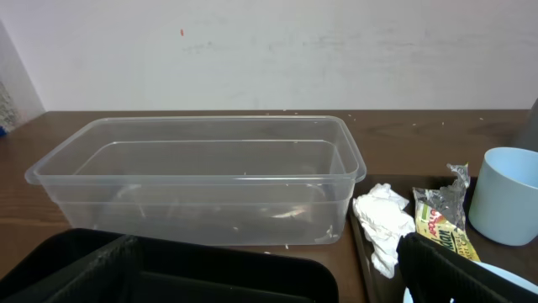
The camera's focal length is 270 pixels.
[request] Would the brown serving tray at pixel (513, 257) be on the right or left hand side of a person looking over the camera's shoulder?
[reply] Right
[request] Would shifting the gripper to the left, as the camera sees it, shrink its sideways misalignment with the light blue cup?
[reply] No
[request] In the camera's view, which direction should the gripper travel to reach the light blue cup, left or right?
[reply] Right
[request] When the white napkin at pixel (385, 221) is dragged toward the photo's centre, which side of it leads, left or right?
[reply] Left
